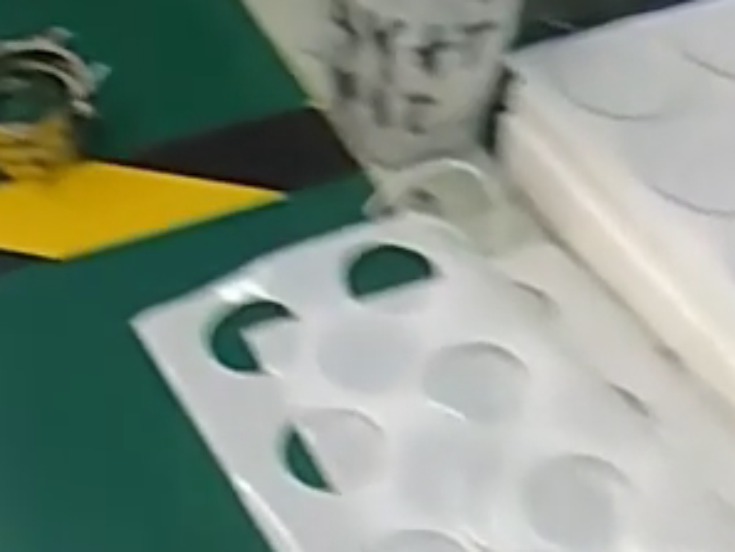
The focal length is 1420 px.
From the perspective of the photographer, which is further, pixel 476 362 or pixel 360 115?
pixel 360 115

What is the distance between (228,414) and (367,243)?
0.254 ft

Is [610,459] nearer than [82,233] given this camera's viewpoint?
Yes

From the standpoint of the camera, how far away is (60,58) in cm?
47.8

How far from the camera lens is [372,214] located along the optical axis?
0.456 meters

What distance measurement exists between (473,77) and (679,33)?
74 millimetres

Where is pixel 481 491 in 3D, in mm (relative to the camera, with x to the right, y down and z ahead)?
(30, 57, 385)

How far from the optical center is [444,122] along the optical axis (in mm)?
466

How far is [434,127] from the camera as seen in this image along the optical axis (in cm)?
46.8

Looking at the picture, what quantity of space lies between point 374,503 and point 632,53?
0.181 m

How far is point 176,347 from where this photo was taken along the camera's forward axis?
418 mm

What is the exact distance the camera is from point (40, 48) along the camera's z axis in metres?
0.476

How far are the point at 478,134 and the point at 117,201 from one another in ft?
0.398

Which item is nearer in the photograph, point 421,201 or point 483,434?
point 483,434

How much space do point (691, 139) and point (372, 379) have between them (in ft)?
0.405

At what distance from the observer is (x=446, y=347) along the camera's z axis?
0.417 metres

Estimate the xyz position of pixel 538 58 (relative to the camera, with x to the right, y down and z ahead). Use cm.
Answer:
(5.5, -7.1, 47.5)

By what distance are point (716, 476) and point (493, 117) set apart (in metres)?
0.147

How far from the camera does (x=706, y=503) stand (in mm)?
382

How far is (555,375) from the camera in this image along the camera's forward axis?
0.419 meters

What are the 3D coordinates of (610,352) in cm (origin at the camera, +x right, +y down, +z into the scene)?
(6.9, 2.2, 42.4)
